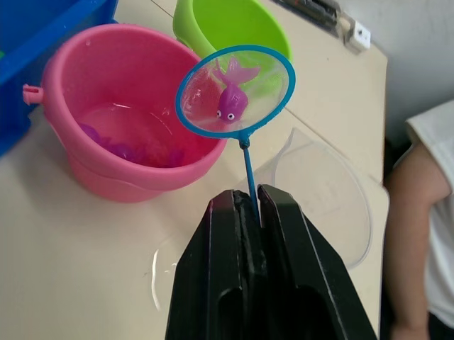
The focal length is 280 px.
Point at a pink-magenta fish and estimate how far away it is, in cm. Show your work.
Position in the image: (234, 100)
Edge pixels: (219, 117), (238, 62)
Apparent size = √((238 − 219)² + (117 − 62)²) = 58 px
True size ≈ 3.8 cm
Depth = focal length × true size / apparent size = 280 × 3.8 / 58 = 18.3 cm
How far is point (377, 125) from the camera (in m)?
0.487
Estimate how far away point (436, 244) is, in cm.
51.3
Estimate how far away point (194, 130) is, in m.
0.171
